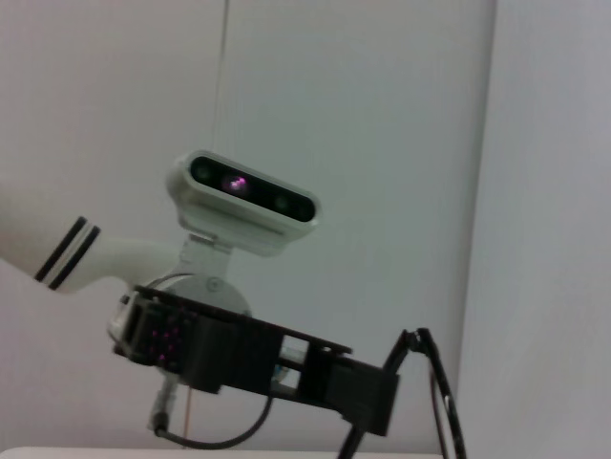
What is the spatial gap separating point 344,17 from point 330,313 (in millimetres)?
384

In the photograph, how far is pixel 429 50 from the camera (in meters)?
0.773

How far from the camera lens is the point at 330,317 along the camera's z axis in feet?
2.551

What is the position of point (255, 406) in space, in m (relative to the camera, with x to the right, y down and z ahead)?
(-0.074, 0.231, 0.764)

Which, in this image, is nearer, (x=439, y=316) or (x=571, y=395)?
(x=571, y=395)

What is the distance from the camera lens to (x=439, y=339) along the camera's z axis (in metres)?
0.819

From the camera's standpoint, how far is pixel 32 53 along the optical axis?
0.661 metres

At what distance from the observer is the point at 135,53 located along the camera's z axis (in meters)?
0.686

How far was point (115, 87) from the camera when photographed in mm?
685

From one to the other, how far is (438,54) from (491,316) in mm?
355

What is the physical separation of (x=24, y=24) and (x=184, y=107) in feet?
0.638

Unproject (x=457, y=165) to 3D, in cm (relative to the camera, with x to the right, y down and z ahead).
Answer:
(20.1, -9.0, 80.1)

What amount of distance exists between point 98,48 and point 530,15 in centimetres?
52.8

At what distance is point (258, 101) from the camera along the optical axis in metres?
0.725

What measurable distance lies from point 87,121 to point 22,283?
0.203m

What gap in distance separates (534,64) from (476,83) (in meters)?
0.089

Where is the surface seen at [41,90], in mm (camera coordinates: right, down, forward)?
(-309, -160, 667)

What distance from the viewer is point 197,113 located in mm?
709

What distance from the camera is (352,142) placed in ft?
2.495

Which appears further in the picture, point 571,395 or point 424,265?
point 424,265
